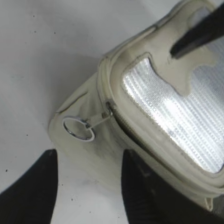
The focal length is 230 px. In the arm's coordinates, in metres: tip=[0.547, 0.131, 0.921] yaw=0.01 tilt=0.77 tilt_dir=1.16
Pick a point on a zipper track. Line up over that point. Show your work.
Zipper track: at (132, 135)
Going straight down, the gripper lands at: (37, 176)
Gap right in the image ≈ 0.039 m
Gap up in the image ≈ 0.025 m
Image right, in the arm's axes = (cos(yaw), sin(yaw)) = (cos(0.01), sin(0.01)) = (1.000, 0.010)
Image up, in the arm's axes = (-sin(yaw), cos(yaw)) = (-0.010, 1.000)
Move = gap right · image right + gap up · image up = 0.039 · (1.000, 0.010) + 0.025 · (-0.010, 1.000) = (0.039, 0.025) m
Goal = tip + move = (0.547, 0.131) + (0.039, 0.025) = (0.586, 0.156) m
Distance to move = √(0.039² + 0.025²) = 0.046 m
Lined up before moving (within 0.02 m)? 0.046 ≥ 0.02, so no
